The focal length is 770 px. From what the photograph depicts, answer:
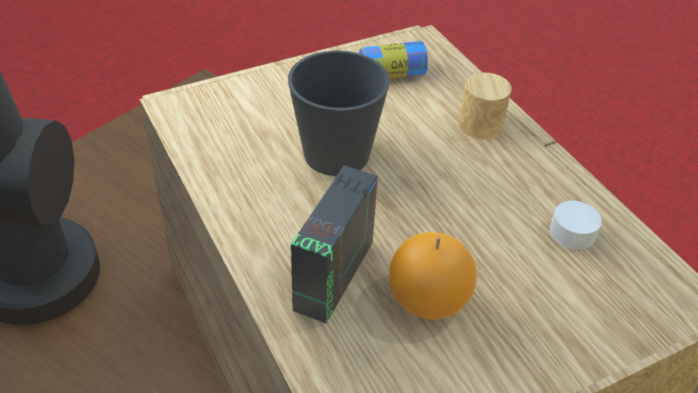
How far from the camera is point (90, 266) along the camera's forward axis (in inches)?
33.62

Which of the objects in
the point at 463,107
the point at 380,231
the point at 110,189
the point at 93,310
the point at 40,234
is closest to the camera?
the point at 380,231

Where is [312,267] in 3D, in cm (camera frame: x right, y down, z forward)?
(-2.4, 4.7, 50.9)

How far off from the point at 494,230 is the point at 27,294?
1.656 ft

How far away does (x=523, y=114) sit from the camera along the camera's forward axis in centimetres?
72.6

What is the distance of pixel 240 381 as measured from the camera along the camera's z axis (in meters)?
0.688

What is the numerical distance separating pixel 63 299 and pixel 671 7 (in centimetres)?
240.9

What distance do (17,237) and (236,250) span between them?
310 millimetres

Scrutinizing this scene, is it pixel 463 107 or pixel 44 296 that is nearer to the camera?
pixel 463 107

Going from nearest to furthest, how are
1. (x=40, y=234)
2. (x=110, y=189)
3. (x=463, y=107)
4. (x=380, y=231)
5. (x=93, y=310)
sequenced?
(x=380, y=231) → (x=463, y=107) → (x=40, y=234) → (x=93, y=310) → (x=110, y=189)

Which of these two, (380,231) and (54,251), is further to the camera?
(54,251)

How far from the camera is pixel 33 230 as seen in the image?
786 millimetres

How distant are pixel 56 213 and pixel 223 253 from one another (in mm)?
275

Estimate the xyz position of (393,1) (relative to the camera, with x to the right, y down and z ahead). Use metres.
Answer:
(0.151, -0.656, 2.606)

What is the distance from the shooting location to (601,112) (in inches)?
86.55

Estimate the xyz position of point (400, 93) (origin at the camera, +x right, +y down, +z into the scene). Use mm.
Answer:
(49, -99, 744)

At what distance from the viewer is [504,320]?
55.3 cm

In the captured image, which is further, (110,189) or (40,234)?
(110,189)

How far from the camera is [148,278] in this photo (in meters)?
0.885

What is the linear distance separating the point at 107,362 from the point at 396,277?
0.412 m

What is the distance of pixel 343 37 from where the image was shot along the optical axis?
2.434m

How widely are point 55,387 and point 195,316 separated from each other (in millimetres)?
154

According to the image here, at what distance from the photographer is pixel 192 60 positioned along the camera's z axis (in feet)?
7.608
